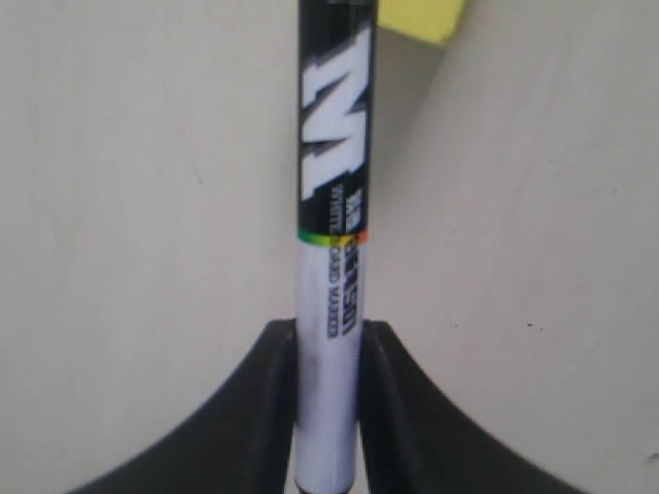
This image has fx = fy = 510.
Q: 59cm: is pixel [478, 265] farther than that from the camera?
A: No
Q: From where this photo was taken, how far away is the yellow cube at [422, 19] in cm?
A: About 17.4cm
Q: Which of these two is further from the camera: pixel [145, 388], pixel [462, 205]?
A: Pixel [145, 388]
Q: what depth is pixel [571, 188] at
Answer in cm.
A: About 22.3cm
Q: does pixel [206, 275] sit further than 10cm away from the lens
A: Yes
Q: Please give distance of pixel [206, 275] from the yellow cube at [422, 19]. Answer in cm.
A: About 18.8cm
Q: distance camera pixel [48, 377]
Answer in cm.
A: About 36.5cm
